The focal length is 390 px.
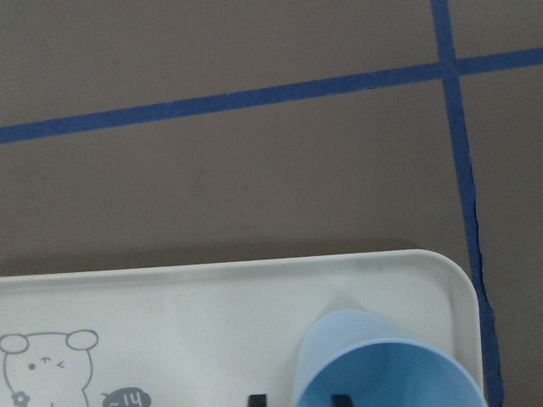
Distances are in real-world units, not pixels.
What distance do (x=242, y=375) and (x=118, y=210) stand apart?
12.1cm

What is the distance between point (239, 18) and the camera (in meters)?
0.233

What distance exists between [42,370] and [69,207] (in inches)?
3.86

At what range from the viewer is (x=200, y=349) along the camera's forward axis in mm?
232

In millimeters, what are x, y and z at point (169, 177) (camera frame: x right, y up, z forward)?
(-61, 17, 234)

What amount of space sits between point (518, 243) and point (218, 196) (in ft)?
0.585

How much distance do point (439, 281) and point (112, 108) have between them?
8.53 inches

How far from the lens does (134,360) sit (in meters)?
0.232

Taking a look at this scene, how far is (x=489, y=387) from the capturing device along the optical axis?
0.231 meters

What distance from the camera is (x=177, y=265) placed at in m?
0.234

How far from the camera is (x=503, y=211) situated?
0.231 meters

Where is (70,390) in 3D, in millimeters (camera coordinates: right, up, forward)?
(-119, -110, 233)

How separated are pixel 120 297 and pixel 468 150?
0.222 m

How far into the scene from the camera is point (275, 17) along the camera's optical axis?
0.233 m

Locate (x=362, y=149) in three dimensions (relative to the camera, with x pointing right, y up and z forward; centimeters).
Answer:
(5.3, 3.3, 23.2)

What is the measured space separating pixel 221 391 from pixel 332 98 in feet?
0.604

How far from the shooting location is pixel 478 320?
22.1 cm

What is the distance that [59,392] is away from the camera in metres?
0.233
